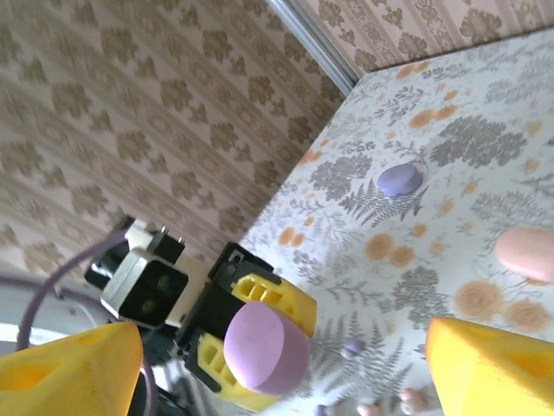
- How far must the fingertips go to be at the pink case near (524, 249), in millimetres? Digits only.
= 292
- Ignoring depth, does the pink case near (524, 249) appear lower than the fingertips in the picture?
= no
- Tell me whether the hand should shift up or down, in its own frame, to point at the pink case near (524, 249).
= down
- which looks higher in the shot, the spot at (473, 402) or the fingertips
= the fingertips
